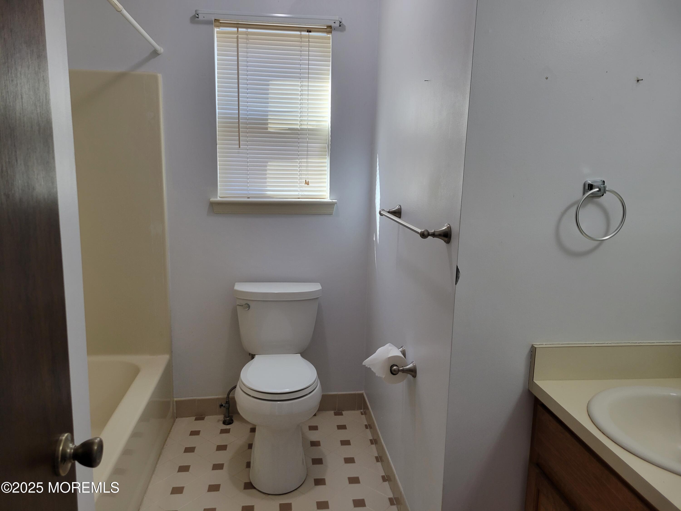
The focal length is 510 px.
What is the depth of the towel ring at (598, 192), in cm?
141.5
